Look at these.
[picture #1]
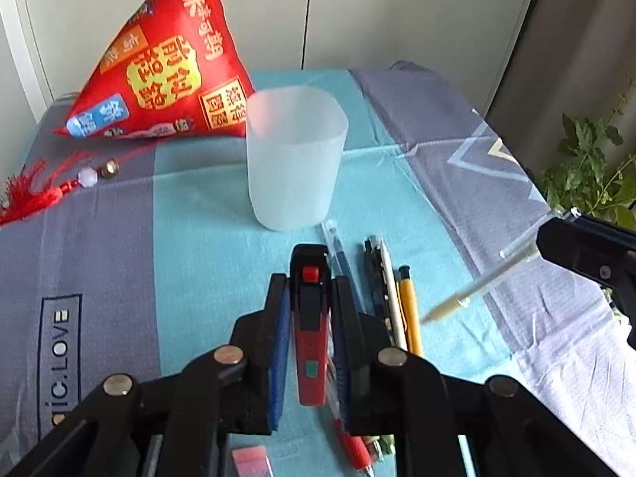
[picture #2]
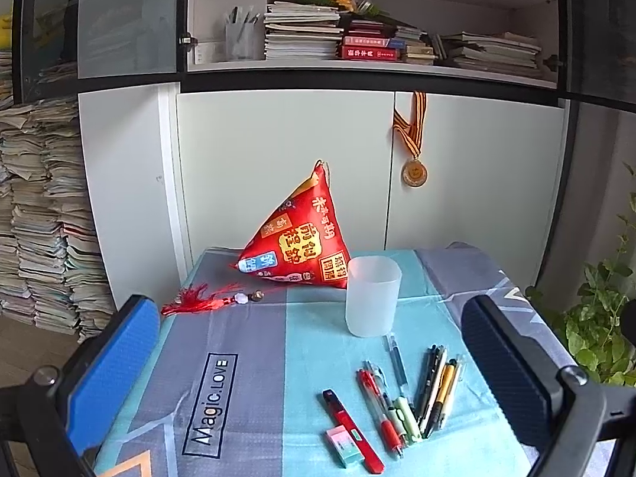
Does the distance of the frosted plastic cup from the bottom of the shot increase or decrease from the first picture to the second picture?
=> Decrease.
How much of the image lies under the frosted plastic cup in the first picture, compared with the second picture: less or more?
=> More.
